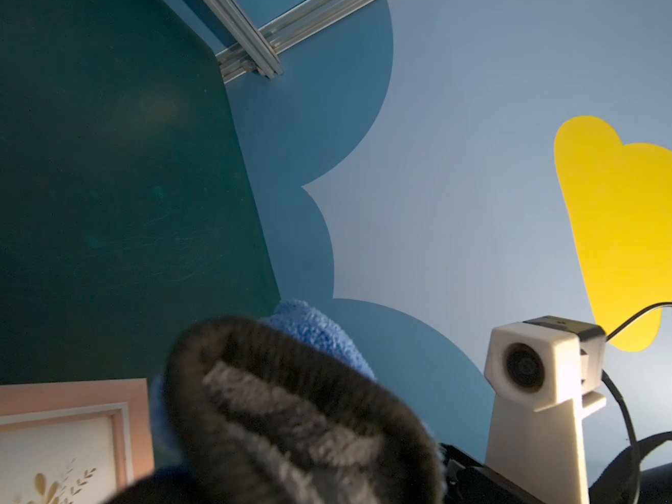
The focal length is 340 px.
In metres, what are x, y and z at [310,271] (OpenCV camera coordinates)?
(-0.042, 0.034, 0.598)

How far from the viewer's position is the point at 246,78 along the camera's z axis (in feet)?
2.108

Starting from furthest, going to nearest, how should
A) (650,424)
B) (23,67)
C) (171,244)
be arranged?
(650,424)
(171,244)
(23,67)

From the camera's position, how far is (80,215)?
1.005ft

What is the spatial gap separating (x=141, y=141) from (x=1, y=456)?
0.292 m

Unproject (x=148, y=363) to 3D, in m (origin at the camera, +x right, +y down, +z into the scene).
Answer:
(-0.171, 0.097, 0.320)

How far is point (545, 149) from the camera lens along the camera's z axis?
52.3 centimetres

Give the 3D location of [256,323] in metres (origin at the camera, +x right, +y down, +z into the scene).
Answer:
(-0.018, 0.015, 0.078)

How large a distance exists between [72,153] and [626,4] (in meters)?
0.731

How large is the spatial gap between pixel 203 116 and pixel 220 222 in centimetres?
15.5

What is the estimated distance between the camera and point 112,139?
0.361 meters

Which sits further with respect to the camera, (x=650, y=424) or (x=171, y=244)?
(x=650, y=424)

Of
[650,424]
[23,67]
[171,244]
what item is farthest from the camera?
[650,424]

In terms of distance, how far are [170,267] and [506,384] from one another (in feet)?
1.131

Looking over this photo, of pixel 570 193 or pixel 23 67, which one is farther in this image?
pixel 570 193

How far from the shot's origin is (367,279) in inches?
22.75

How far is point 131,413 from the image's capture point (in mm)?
287

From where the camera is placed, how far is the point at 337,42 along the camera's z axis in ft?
2.004

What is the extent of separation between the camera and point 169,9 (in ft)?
1.719

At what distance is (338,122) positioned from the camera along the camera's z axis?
604 mm

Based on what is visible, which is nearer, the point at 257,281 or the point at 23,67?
the point at 23,67

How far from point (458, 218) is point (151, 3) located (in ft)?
1.678

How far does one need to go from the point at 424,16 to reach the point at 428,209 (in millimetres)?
295
